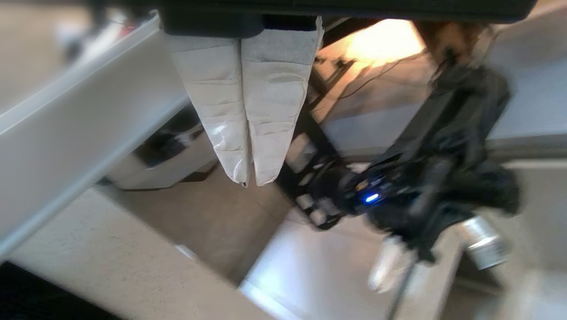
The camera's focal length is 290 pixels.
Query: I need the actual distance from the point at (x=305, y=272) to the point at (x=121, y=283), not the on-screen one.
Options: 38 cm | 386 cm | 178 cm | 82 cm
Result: 82 cm
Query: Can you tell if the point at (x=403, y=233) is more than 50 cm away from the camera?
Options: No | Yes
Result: No
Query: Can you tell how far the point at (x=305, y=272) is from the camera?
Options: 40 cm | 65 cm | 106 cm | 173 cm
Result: 106 cm
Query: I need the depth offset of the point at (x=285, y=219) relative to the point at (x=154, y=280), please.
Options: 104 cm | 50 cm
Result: 104 cm
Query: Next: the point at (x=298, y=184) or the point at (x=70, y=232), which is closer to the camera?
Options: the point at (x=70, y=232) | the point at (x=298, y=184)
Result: the point at (x=70, y=232)
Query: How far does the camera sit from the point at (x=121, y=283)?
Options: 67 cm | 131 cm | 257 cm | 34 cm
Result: 34 cm
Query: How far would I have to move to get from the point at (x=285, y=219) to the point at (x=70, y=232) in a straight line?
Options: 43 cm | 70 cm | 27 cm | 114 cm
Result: 114 cm
